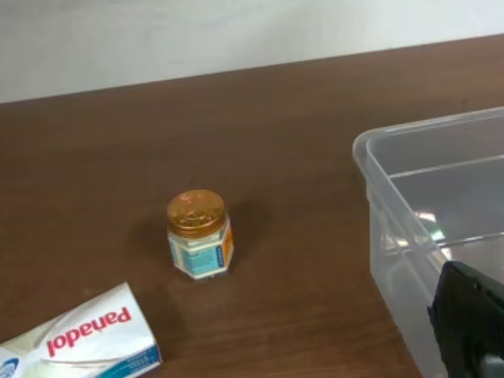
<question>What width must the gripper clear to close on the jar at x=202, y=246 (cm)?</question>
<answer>4.3 cm</answer>
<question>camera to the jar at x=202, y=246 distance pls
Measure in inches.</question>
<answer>12.1 in</answer>
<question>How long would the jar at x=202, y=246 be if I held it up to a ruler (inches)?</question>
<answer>2.4 in</answer>
